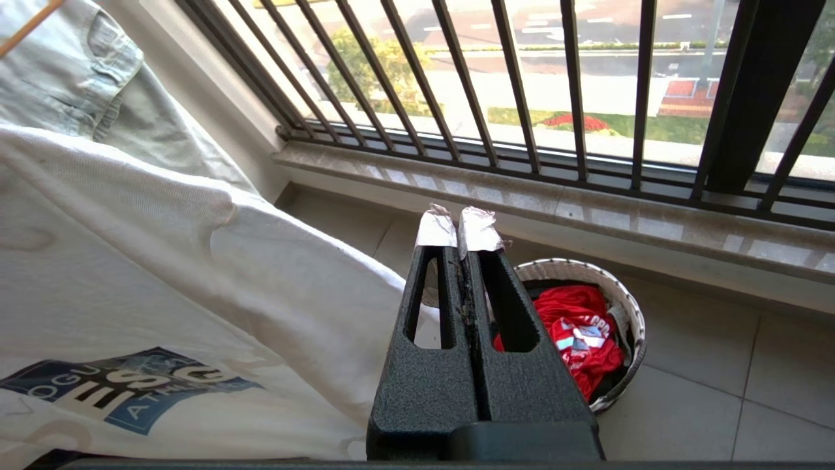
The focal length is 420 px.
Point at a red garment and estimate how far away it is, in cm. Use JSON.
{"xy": [581, 327], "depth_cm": 90.2}
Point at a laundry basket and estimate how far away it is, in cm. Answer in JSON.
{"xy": [558, 269], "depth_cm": 101.2}
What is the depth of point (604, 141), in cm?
107.8
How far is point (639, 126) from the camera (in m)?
0.871
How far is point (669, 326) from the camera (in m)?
1.108
